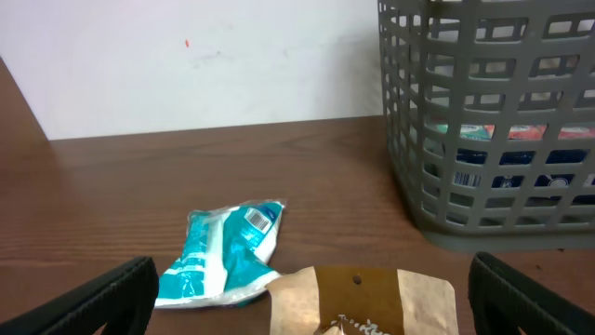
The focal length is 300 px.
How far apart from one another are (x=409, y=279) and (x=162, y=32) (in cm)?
56.7

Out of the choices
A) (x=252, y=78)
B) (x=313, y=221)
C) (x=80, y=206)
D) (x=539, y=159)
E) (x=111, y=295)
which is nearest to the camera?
(x=111, y=295)

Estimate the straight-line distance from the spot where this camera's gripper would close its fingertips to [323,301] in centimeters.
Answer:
16.0

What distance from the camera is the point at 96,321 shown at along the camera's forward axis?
73mm

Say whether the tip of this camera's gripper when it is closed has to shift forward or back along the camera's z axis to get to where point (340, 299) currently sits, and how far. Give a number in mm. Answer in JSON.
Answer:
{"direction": "forward", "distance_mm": 135}

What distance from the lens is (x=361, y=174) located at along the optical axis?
0.439 metres

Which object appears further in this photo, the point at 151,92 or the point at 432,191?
the point at 151,92

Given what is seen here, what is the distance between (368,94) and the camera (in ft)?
1.955

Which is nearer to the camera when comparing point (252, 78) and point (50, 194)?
point (50, 194)

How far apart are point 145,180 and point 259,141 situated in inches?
7.93

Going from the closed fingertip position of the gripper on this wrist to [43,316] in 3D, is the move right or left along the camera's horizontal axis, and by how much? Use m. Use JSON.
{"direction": "left", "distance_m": 0.052}

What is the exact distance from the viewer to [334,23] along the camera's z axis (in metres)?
0.532

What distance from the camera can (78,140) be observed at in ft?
2.094

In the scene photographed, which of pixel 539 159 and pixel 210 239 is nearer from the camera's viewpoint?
pixel 539 159

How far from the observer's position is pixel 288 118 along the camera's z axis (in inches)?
24.54

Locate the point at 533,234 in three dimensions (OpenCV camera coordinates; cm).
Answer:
(21.9, 6.2, 28.0)

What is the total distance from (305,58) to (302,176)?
0.246 meters

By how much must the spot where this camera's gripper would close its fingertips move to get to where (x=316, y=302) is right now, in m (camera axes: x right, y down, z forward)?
(0.014, 0.073, 0.144)

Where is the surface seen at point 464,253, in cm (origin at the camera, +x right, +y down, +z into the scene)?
(16.5, 8.6, 30.1)

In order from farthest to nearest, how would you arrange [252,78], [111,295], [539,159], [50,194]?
[252,78], [50,194], [539,159], [111,295]

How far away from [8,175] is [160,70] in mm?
320

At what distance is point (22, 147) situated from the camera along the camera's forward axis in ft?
1.937

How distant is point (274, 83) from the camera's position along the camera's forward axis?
586 millimetres

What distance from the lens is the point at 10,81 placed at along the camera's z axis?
575mm

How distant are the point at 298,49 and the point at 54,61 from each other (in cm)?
46.5

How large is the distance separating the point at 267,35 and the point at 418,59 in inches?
15.12

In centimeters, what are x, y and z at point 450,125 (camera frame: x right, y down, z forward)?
(11.2, -3.2, 22.3)
